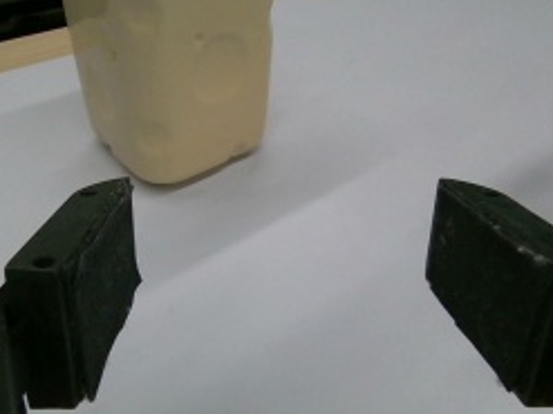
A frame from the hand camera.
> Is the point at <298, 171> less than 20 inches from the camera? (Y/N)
Y
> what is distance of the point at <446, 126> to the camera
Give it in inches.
~12.4 inches
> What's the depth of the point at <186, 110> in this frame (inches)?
~8.7 inches
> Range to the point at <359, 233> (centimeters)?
~23.8 centimeters
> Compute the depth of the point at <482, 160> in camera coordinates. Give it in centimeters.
~29.1 centimeters
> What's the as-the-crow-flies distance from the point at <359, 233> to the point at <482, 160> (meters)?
~0.105 meters
